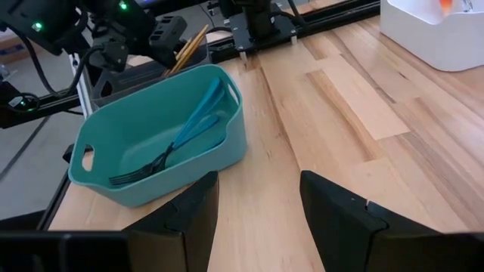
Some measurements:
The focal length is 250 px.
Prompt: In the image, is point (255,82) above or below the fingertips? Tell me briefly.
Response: Point (255,82) appears above the fingertips in the image.

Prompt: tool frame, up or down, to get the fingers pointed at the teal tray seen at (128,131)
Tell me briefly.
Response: The gripper should go down.

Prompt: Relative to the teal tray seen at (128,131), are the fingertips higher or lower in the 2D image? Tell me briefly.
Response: The fingertips are lower in the 2D image.

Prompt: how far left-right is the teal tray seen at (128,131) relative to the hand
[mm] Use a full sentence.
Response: Taken left-right from the claw, the teal tray seen at (128,131) is located 178 mm to the left.

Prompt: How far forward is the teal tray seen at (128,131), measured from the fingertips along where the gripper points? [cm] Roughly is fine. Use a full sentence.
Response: For the fingertips to be even with the teal tray seen at (128,131), the arm must advance 25 cm.

